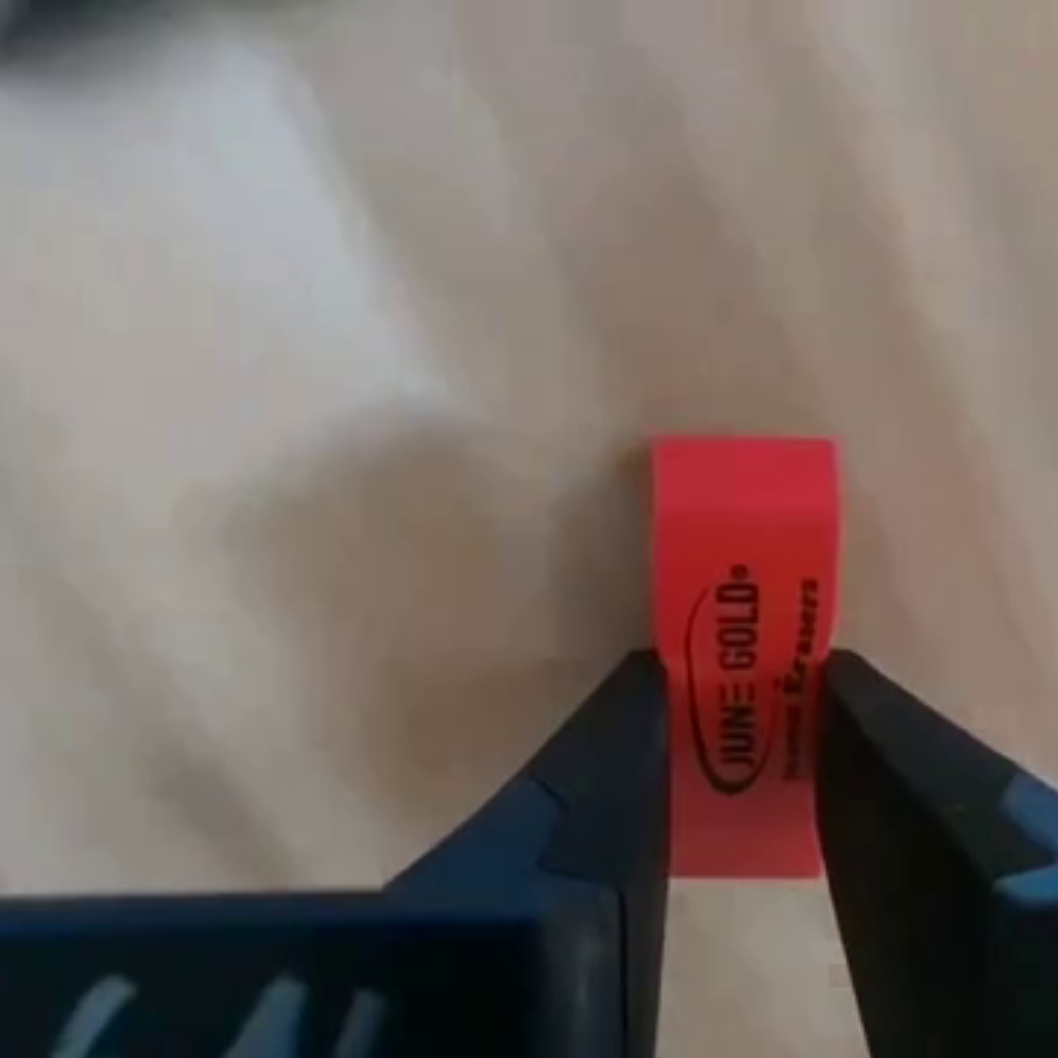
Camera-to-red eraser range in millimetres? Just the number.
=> 97
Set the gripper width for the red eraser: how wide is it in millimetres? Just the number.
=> 17
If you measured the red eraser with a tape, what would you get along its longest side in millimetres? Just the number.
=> 48
